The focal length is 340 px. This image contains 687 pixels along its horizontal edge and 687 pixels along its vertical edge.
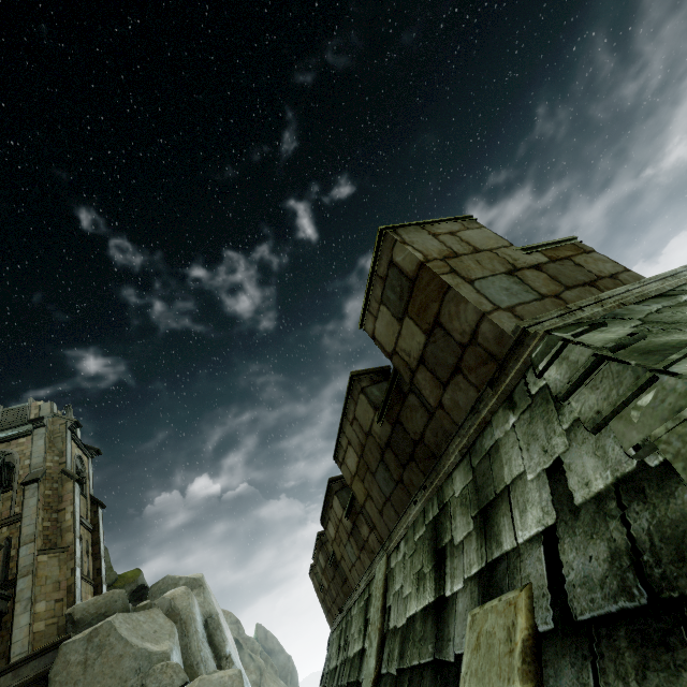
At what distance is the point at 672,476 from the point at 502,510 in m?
1.21

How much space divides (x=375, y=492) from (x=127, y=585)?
2963 cm

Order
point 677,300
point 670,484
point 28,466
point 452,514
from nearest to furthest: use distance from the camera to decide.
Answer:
1. point 670,484
2. point 677,300
3. point 452,514
4. point 28,466

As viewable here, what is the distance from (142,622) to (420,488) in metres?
21.8

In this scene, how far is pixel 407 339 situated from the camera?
12.0 ft

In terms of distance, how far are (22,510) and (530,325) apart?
2804 centimetres

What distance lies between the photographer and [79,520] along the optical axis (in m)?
21.4

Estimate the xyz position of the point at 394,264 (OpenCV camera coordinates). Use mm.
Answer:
(522, -807, 3514)

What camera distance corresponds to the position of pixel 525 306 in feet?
9.34

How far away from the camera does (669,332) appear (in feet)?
5.71

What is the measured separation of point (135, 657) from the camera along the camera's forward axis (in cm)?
1543

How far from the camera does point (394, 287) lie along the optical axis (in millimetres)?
3623

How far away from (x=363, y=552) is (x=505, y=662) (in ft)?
19.1

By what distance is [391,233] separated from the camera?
3.52 metres

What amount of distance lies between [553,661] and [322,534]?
1001 centimetres

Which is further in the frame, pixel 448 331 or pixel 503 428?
pixel 448 331

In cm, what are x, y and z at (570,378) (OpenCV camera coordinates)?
(113, 17, 172)

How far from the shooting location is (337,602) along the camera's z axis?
33.5 feet

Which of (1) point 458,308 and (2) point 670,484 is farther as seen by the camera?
(1) point 458,308

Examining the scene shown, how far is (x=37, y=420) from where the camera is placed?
2366 cm

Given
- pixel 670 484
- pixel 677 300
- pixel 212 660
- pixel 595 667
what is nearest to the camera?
pixel 670 484

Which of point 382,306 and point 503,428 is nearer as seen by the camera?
point 503,428

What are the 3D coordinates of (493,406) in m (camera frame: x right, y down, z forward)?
(1.12, 0.47, 2.57)
